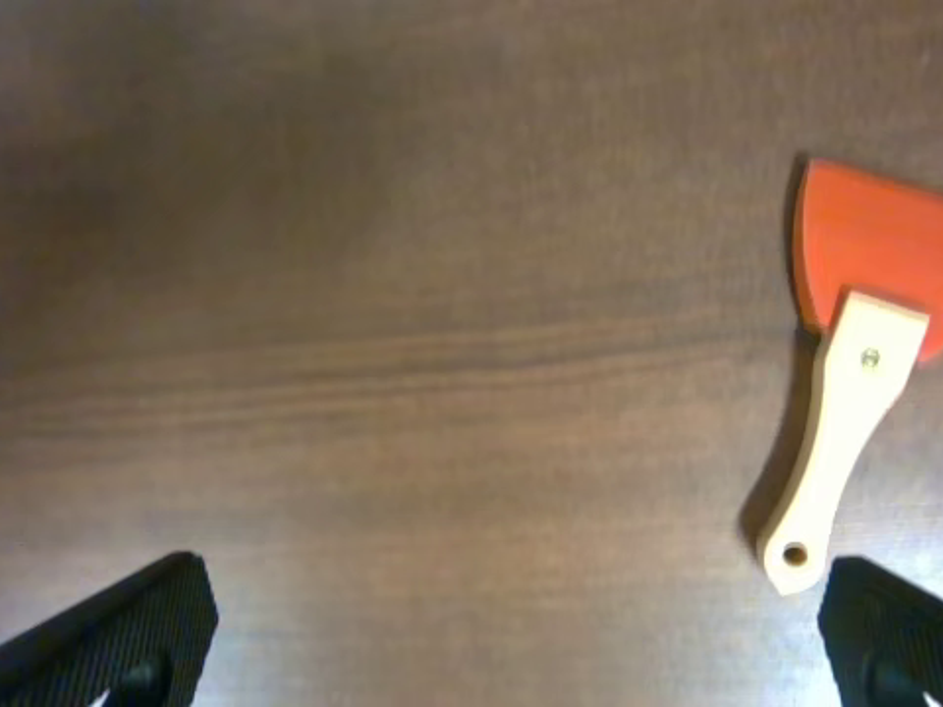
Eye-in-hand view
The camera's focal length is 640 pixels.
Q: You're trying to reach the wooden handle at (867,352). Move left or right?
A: Confirmed: right.
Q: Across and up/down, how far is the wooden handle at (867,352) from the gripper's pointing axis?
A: It's 14.9 cm right and 4.0 cm down.
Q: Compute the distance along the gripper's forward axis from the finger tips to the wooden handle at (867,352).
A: Around 17.2 cm forward.
